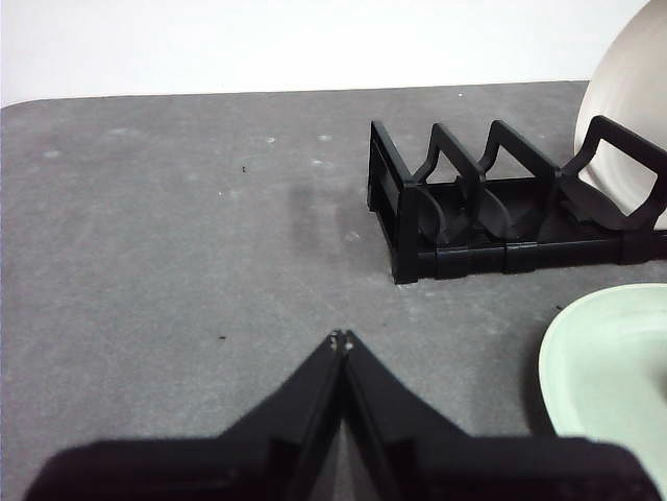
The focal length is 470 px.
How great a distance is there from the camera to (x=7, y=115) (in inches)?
24.16

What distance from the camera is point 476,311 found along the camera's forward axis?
31.0 cm

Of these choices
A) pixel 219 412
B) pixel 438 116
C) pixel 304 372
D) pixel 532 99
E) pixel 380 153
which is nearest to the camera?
pixel 304 372

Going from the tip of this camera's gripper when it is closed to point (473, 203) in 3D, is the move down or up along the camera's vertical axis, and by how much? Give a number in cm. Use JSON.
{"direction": "up", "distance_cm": 5.9}

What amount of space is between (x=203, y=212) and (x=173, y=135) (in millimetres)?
196

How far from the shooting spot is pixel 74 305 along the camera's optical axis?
0.31m

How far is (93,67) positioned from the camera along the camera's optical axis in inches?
25.66

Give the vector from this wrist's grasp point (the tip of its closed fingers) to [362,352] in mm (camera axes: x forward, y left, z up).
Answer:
(-18, -5, 2)

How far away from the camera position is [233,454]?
0.06 meters

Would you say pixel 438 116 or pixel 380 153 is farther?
pixel 438 116

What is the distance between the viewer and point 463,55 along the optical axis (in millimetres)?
719

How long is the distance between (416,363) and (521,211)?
182mm

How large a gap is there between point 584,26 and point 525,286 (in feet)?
1.91

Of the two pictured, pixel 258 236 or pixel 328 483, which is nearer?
pixel 328 483

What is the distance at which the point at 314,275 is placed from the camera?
34.0cm

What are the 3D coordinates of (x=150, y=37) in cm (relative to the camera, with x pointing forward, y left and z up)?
(63.8, 25.5, 28.7)

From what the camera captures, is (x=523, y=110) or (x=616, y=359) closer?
(x=616, y=359)

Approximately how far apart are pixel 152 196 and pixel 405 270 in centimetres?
24.8

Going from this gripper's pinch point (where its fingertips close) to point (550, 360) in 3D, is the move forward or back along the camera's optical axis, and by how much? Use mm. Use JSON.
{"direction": "forward", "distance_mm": 114}

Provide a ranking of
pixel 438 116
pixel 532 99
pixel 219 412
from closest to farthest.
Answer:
1. pixel 219 412
2. pixel 438 116
3. pixel 532 99

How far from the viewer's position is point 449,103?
0.66m

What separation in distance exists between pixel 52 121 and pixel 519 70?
0.67 m

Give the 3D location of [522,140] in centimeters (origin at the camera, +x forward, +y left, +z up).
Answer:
(35.2, -13.4, 8.2)

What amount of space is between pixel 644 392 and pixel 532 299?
3.42 inches

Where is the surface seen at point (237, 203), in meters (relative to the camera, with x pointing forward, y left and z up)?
(0.425, 0.094, 0.043)

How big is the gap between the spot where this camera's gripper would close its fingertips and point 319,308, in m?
0.18

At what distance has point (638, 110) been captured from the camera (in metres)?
0.40
